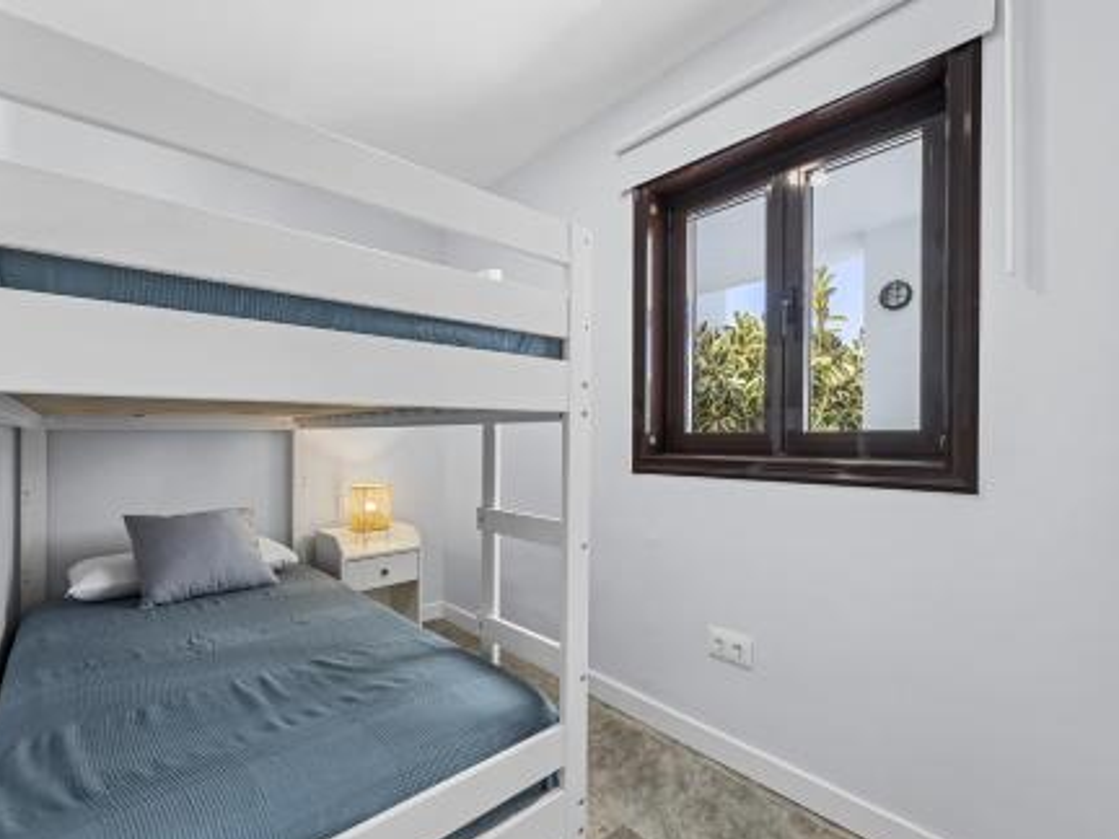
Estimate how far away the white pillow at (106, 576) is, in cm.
192.5
